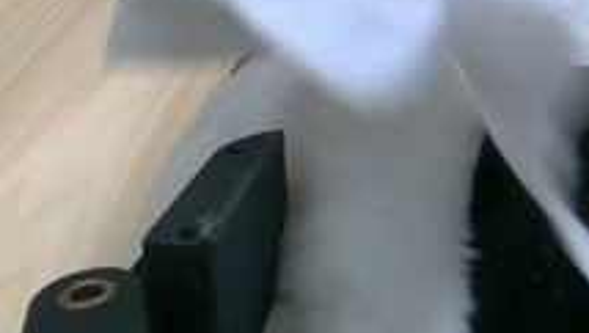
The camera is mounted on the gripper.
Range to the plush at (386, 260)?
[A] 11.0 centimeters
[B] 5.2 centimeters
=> A
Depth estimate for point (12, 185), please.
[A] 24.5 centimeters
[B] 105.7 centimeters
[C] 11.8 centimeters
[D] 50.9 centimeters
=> A
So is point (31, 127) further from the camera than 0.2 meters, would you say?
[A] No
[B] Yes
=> B
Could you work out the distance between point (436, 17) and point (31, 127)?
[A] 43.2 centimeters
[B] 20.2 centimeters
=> B
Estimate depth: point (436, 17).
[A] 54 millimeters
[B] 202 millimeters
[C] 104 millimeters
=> C
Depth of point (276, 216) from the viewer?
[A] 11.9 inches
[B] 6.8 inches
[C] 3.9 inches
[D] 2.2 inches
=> C
